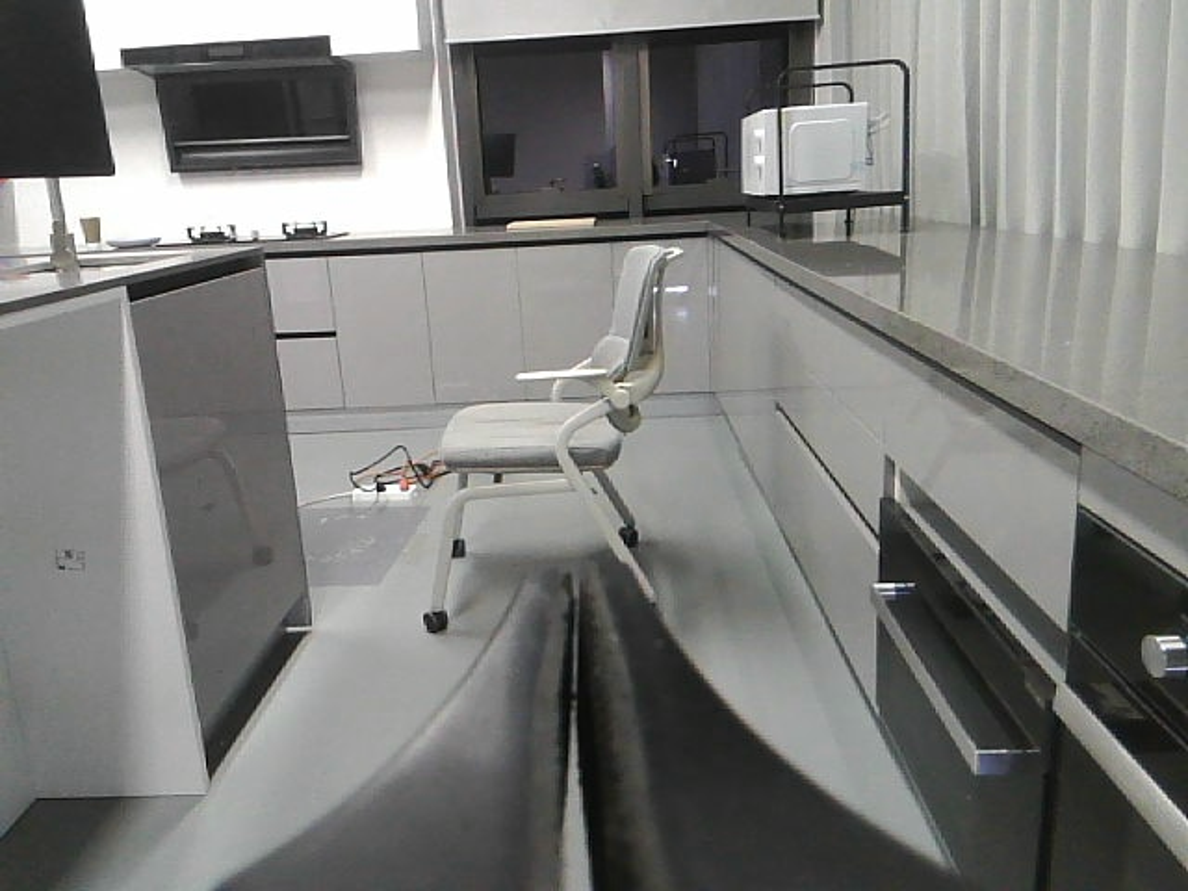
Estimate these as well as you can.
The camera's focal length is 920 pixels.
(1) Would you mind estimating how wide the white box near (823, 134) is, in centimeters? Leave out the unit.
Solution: 24
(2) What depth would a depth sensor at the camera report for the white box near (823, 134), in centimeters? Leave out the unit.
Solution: 261
